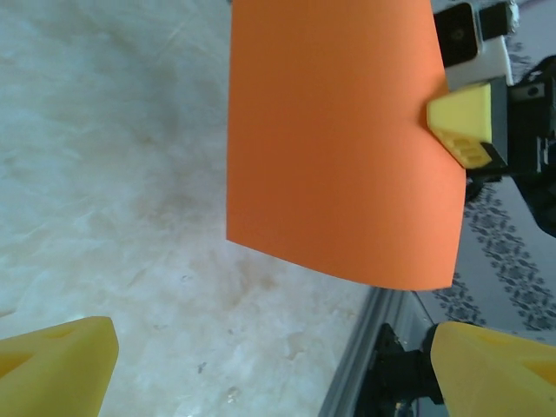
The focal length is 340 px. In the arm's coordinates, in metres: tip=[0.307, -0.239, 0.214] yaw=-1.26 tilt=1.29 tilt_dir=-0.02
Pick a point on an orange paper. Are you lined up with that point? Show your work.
Orange paper: at (344, 188)
Where the gripper would land if lowered straight down: (12, 412)
Offset right in the picture ≈ 0.058 m
Offset up in the picture ≈ 0.097 m
Picture right, in the arm's axes = (cos(yaw), sin(yaw)) = (cos(-1.26), sin(-1.26)) = (0.306, -0.952)
Picture up, in the arm's axes = (-sin(yaw), cos(yaw)) = (0.952, 0.306)
Move = offset right × picture right + offset up × picture up = 0.058 × (0.306, -0.952) + 0.097 × (0.952, 0.306) = (0.110, -0.026) m
New position = tip + move = (0.307, -0.239) + (0.110, -0.026) = (0.417, -0.265) m
Length of the move = √(0.110² + (-0.026)²) = 0.113 m
Lined up (within 0.02 m)? 0.113 ≥ 0.02, so no
